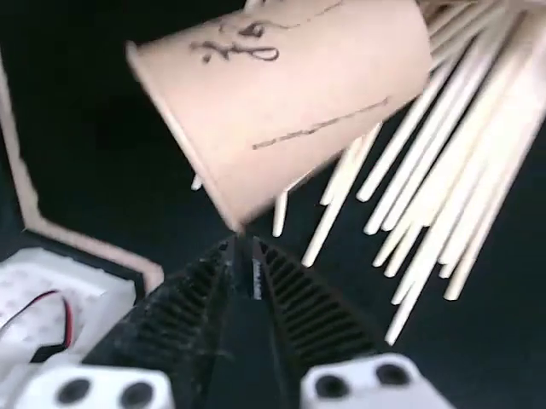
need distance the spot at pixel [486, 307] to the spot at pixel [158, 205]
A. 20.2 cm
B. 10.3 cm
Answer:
A
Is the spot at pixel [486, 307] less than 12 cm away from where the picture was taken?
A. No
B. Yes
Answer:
A
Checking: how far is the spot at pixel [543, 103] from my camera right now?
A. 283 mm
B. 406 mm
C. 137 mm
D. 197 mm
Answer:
D
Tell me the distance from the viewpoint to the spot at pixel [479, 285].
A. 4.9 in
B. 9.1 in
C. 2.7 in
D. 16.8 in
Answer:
B
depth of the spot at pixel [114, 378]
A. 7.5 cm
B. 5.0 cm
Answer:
A
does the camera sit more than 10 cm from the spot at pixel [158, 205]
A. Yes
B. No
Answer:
A
